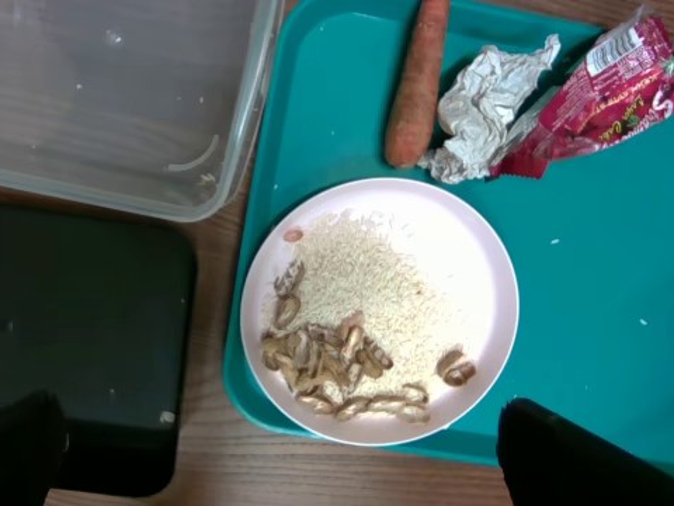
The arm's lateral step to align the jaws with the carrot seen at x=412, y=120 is 8 centimeters to the right.
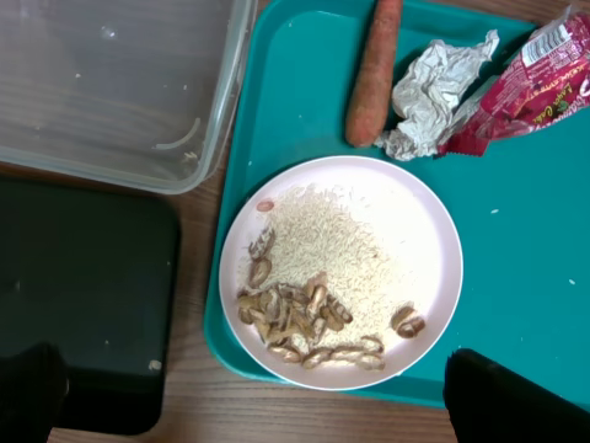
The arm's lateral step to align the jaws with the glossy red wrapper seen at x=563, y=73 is 21 centimeters to the right.
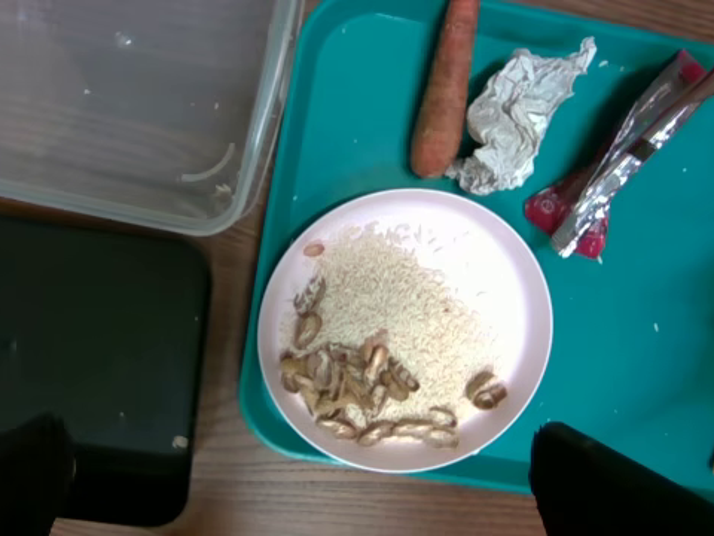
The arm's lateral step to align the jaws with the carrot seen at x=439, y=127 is 8 centimeters to the right.
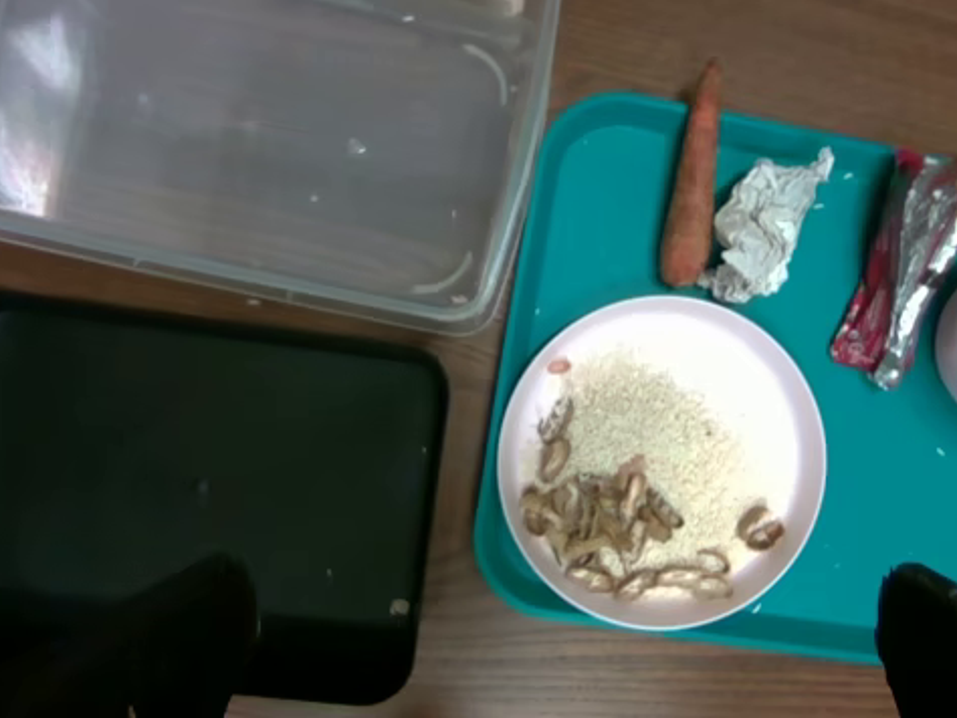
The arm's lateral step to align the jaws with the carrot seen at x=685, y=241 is 6 centimeters to the right.
